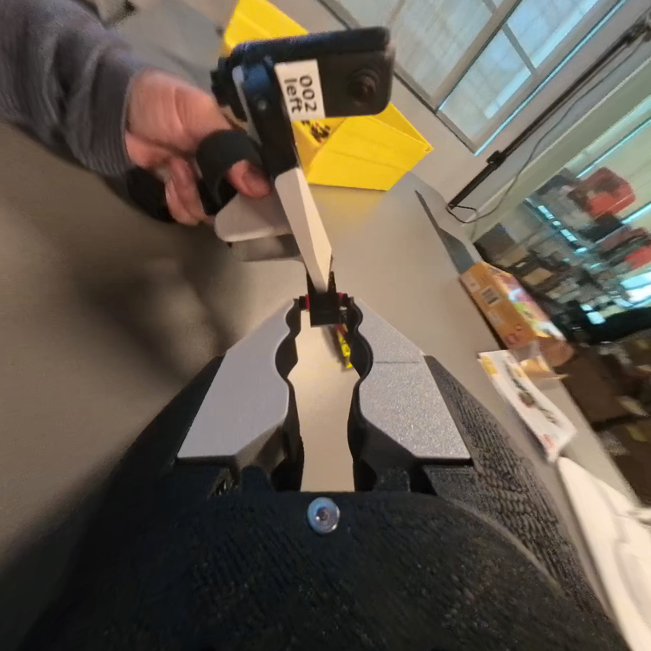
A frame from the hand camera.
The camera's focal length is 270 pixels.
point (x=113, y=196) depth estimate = 190 mm
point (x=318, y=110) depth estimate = 206 mm
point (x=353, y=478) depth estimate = 174 mm
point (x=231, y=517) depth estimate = 50 mm
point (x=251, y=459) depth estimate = 65 mm
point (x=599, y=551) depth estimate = 267 mm
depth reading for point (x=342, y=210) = 389 mm
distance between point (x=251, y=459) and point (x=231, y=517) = 16 mm
